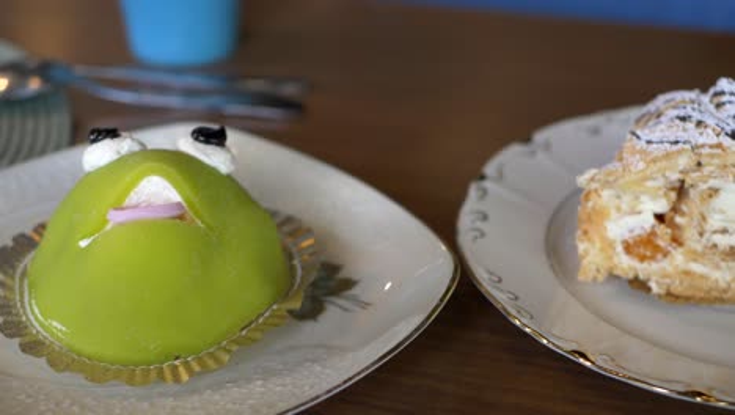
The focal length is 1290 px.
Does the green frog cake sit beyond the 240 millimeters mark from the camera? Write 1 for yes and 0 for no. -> 1
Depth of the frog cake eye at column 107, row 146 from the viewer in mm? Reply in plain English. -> The frog cake eye at column 107, row 146 sits 392 millimeters from the camera.
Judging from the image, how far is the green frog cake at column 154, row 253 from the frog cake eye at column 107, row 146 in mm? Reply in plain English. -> The direct distance between the green frog cake at column 154, row 253 and the frog cake eye at column 107, row 146 works out to 47 millimeters.
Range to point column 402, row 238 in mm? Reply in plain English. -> The estimated depth of point column 402, row 238 from the camera is 413 millimeters.
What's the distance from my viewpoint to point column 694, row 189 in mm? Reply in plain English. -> The camera sees point column 694, row 189 at a depth of 416 millimeters.
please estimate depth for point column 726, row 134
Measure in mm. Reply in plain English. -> From the lens, point column 726, row 134 is about 403 millimeters away.
